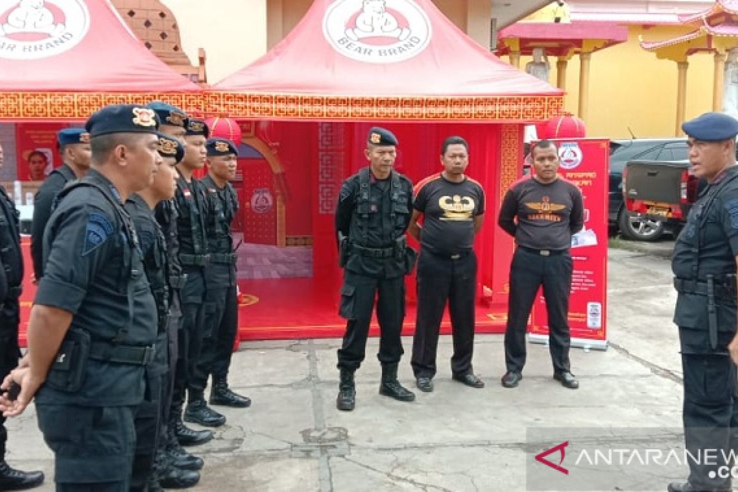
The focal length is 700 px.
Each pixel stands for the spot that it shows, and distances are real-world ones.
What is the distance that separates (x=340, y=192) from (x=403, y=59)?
6.58 ft

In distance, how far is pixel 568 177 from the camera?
20.2ft

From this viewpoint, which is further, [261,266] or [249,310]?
[261,266]

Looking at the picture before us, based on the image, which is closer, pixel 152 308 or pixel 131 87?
pixel 152 308

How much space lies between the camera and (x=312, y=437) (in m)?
4.23

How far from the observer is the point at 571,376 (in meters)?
5.25

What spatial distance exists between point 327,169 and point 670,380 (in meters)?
5.02

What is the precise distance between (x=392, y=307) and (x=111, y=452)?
2714 mm

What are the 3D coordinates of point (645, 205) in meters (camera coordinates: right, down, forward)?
(4.51, -0.67, 11.34)

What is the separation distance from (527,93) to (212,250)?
122 inches

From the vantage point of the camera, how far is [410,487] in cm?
356

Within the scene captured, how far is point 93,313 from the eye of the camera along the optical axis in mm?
2293

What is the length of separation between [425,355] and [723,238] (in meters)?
2.45

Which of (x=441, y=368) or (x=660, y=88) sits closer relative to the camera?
(x=441, y=368)

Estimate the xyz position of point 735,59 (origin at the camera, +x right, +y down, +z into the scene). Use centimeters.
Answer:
(923, -470, 1750)

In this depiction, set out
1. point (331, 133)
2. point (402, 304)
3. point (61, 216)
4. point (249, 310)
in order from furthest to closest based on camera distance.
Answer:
1. point (331, 133)
2. point (249, 310)
3. point (402, 304)
4. point (61, 216)

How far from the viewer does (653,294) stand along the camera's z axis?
860 centimetres

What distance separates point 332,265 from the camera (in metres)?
9.14

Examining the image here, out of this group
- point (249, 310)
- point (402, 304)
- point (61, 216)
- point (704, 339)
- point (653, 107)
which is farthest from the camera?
point (653, 107)

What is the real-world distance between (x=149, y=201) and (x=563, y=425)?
291 centimetres

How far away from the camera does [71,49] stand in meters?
5.79

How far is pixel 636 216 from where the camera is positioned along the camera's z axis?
1223 centimetres

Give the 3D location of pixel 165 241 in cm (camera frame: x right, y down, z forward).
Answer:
(-95, -2, 324)
